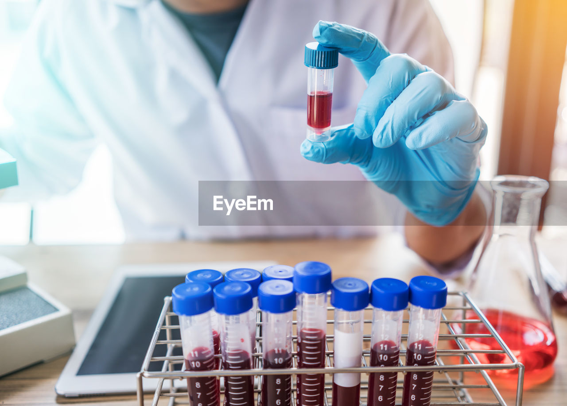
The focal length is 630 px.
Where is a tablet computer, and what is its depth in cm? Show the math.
Pixel: (126, 327)
Edges: (65, 396), (188, 263)
Size in the image = √((188 − 65)² + (396 − 263)²) = 181 px
True size ≈ 13.2 cm
Distance = focal length × true size ÷ size in the image = 630 × 13.2 ÷ 181 = 45.9 cm
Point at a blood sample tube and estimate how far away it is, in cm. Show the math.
Pixel: (320, 89)
Edges: (319, 43), (319, 141)
Size in the image = 141 − 43 = 98 px
True size ≈ 5.9 cm
Distance = focal length × true size ÷ size in the image = 630 × 5.9 ÷ 98 = 37.9 cm
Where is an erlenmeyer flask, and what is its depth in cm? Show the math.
Pixel: (514, 282)
Edges: (510, 175), (525, 388)
Size in the image = √((525 − 510)² + (388 − 175)²) = 214 px
True size ≈ 14.4 cm
Distance = focal length × true size ÷ size in the image = 630 × 14.4 ÷ 214 = 42.4 cm
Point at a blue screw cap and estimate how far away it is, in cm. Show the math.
Pixel: (192, 298)
Edges: (172, 301), (212, 295)
Size in the image = √((212 − 172)² + (301 − 295)²) = 40 px
True size ≈ 2.1 cm
Distance = focal length × true size ÷ size in the image = 630 × 2.1 ÷ 40 = 33.1 cm
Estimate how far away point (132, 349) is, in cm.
44.3
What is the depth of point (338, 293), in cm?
32.7
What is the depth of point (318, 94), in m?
0.38
